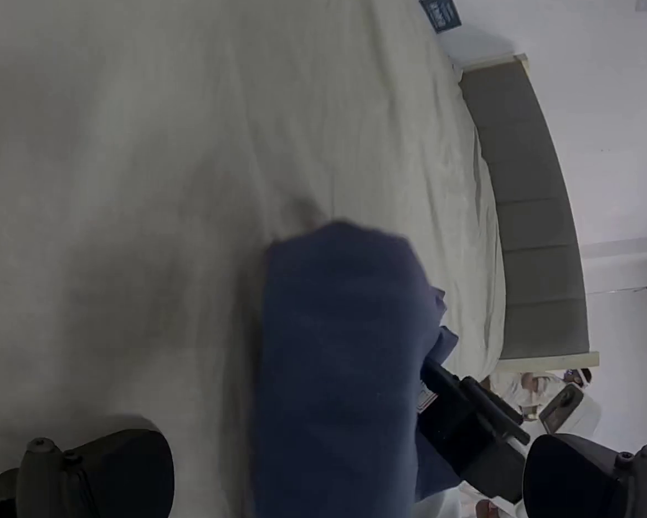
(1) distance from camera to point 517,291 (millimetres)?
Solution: 801 mm.
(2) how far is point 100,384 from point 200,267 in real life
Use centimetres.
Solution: 4.8 cm.
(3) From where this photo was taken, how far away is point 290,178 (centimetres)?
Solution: 14.3 cm.
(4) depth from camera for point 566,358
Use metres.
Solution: 0.686 m.
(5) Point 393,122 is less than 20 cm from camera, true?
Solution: Nope.
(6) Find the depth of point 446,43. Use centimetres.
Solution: 102.1 cm.
